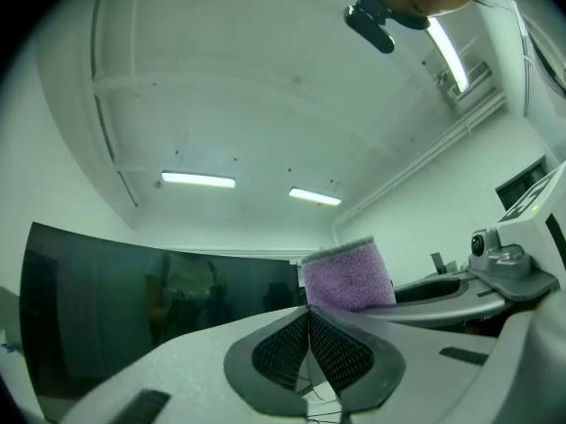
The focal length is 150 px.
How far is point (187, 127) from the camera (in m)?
1.638
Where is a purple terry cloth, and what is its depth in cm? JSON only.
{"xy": [345, 277], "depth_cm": 10.6}
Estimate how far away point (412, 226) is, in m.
2.493
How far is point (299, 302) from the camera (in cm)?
37.8
